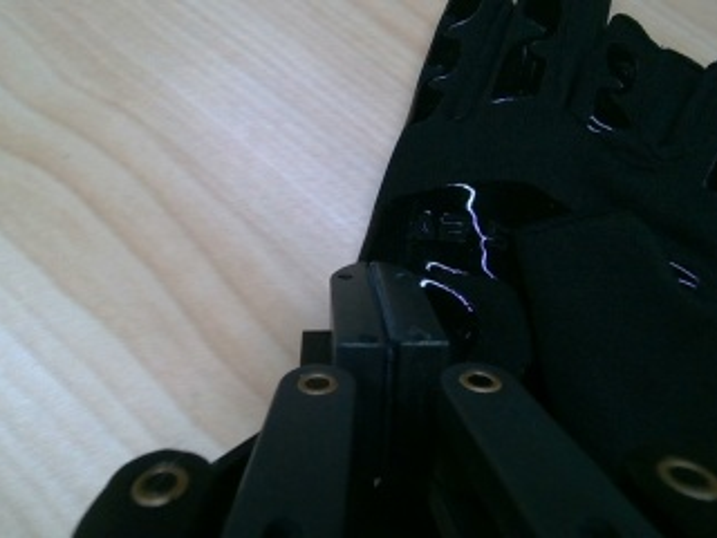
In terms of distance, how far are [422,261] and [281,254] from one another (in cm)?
3.7

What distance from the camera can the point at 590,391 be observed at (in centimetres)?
9.7

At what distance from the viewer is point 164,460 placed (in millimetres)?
59

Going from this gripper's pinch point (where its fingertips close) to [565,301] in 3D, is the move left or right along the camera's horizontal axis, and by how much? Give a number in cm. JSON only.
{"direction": "right", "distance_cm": 4.1}

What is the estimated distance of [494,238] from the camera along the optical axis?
0.112 m

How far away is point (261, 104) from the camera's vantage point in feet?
0.457

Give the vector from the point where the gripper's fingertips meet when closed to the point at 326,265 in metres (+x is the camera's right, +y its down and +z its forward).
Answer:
(-0.010, -0.009, 0.011)

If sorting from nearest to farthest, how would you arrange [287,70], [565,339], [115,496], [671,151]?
[115,496] → [565,339] → [671,151] → [287,70]

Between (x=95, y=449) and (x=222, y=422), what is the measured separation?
0.029 m

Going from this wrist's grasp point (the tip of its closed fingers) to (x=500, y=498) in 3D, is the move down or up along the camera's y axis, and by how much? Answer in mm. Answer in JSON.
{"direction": "down", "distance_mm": 16}

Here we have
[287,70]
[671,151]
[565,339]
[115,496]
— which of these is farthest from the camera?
[287,70]

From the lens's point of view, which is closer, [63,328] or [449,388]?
[449,388]

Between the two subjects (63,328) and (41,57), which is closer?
(63,328)

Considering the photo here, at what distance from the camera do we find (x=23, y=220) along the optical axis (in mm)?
121

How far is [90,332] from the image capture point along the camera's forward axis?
0.371ft

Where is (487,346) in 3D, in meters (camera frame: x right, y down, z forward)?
(0.026, 0.016, 0.100)

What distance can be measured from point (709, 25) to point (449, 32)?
86mm

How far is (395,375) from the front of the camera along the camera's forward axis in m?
0.077

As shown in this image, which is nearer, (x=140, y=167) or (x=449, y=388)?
(x=449, y=388)

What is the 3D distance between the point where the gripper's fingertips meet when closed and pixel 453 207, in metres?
0.030

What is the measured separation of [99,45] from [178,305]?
0.288 ft

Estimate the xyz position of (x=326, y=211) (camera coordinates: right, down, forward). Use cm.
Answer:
(-0.9, -1.5, 12.9)

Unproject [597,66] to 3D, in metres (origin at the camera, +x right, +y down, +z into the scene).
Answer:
(0.065, -0.056, 0.137)

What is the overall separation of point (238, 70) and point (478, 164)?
3.04 inches

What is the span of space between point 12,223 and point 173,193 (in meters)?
0.042

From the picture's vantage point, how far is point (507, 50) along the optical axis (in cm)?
13.6

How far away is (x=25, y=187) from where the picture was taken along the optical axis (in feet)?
0.409
